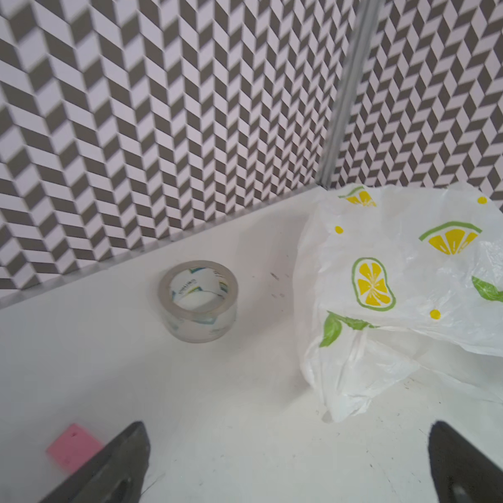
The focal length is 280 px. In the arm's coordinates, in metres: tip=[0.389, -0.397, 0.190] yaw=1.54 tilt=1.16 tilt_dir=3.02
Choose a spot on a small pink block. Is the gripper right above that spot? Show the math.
Small pink block: at (74, 446)
Where the gripper would land: (233, 483)
Error right in the image ≈ -0.126 m
Error up in the image ≈ 0.021 m
Image right, in the arm's axes = (cos(yaw), sin(yaw)) = (cos(1.54), sin(1.54)) = (0.031, 1.000)
Image up, in the arm's axes = (-sin(yaw), cos(yaw)) = (-1.000, 0.031)
Move = error right * image right + error up * image up = -0.126 * (0.031, 1.000) + 0.021 * (-1.000, 0.031) = (-0.025, -0.125) m
Goal = tip + move = (0.389, -0.397) + (-0.025, -0.125) = (0.364, -0.522) m
Length of the move = sqrt((-0.025)^2 + (-0.125)^2) = 0.127 m
Lined up (within 0.02 m)? 0.127 >= 0.02, so no
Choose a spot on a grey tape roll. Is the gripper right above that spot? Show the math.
Grey tape roll: at (198, 289)
Where the gripper would land: (233, 483)
Error right in the image ≈ -0.055 m
Error up in the image ≈ 0.176 m
Image right, in the arm's axes = (cos(yaw), sin(yaw)) = (cos(1.54), sin(1.54)) = (0.031, 1.000)
Image up, in the arm's axes = (-sin(yaw), cos(yaw)) = (-1.000, 0.031)
Move = error right * image right + error up * image up = -0.055 * (0.031, 1.000) + 0.176 * (-1.000, 0.031) = (-0.178, -0.050) m
Goal = tip + move = (0.389, -0.397) + (-0.178, -0.050) = (0.211, -0.447) m
Length of the move = sqrt((-0.178)^2 + (-0.050)^2) = 0.185 m
Lined up (within 0.02 m)? 0.185 >= 0.02, so no
